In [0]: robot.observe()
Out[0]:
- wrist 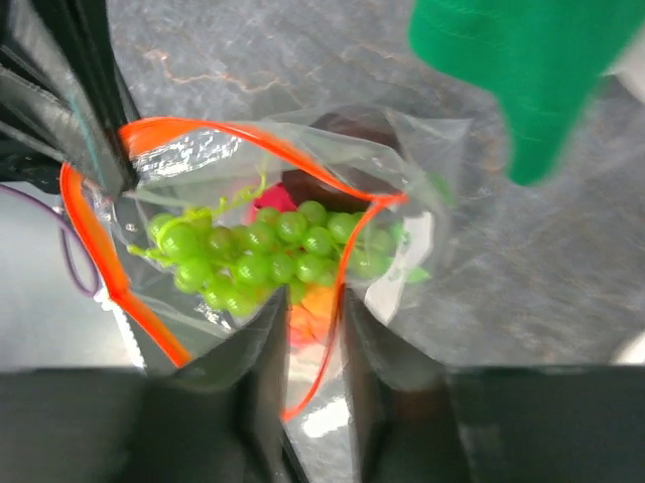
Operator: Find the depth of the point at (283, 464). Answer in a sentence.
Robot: Measured from the camera, the point at (283, 464) is 40.1 centimeters away.
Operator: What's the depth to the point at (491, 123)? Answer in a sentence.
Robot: Judging by eye, the point at (491, 123) is 34.6 centimeters from the camera.
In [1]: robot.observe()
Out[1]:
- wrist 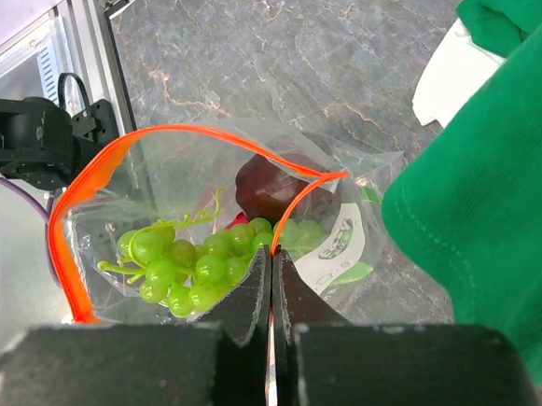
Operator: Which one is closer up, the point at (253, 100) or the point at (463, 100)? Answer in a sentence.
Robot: The point at (253, 100) and the point at (463, 100) differ in depth, and the closer of them is the point at (463, 100).
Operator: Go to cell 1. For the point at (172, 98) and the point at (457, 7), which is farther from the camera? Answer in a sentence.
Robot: Comparing the point at (457, 7) and the point at (172, 98), the more distant object is the point at (172, 98).
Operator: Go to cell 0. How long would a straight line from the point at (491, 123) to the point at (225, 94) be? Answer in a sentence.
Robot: In the real scene, the point at (491, 123) and the point at (225, 94) are separated by 28.4 centimeters, point to point.
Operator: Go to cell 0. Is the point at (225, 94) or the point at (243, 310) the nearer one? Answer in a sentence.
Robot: Between the point at (225, 94) and the point at (243, 310), the one closer to the camera is the point at (243, 310).
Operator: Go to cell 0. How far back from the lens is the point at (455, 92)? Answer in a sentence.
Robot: The camera sees the point at (455, 92) at a depth of 35.8 centimeters.
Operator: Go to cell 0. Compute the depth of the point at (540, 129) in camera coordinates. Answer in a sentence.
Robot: Relative to the camera, the point at (540, 129) sits at a depth of 8.2 centimeters.
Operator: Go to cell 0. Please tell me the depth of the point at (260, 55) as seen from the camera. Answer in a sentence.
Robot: The camera depth at the point at (260, 55) is 43.0 centimeters.
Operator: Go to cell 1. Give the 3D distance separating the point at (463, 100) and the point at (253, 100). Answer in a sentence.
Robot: Between the point at (463, 100) and the point at (253, 100), the distance is 22.9 centimeters.
